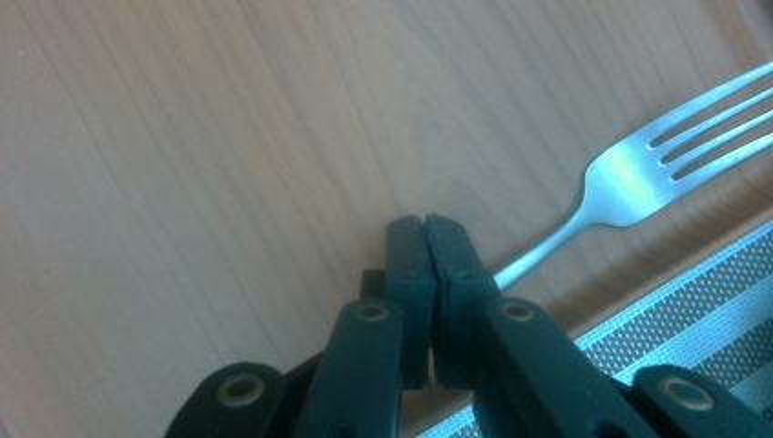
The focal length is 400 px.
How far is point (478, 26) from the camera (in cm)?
12.5
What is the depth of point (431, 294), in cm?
7.4
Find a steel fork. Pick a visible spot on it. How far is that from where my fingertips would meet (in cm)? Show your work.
Where the fingertips would meet: pixel (417, 241), depth: about 11.2 cm
Steel fork: pixel (629, 172), depth: about 12.5 cm
Ahead = object depth - fingertip depth = 12.5 - 11.2 = 1.3 cm
Right of the fingertips: about 6.8 cm
Down from the fingertips: about -2.1 cm
Total distance = sqrt(ahead^2 + right^2 + down^2) = sqrt(1.3^2 + 6.8^2 + (-2.1)^2) = 7.2 cm
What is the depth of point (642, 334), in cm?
12.1
